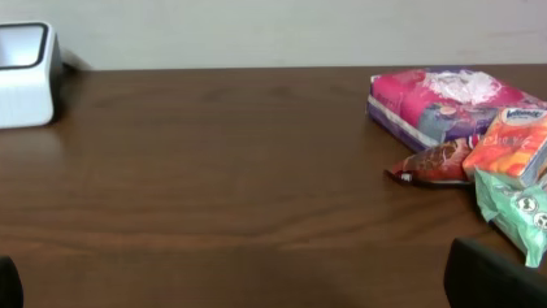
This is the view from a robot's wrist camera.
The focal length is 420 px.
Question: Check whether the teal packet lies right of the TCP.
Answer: Yes

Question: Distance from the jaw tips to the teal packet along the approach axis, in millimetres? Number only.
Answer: 185

